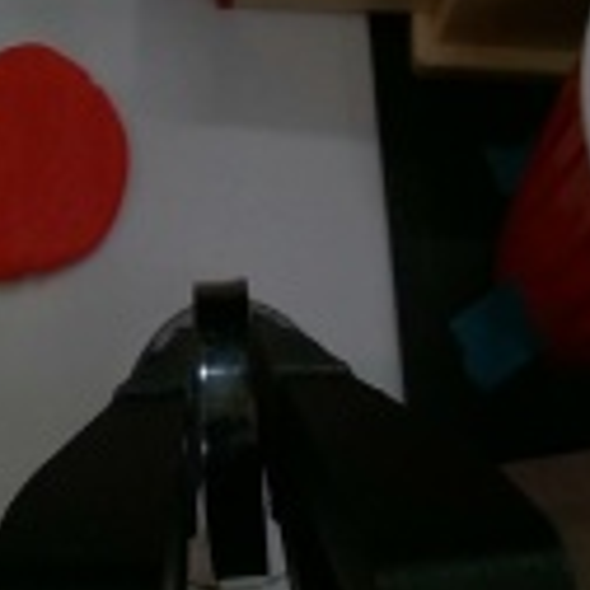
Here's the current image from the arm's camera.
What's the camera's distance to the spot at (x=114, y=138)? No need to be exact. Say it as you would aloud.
two hundred eighty-six millimetres
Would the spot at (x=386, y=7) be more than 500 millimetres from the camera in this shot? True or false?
false
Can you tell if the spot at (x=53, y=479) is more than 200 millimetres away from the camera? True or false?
false
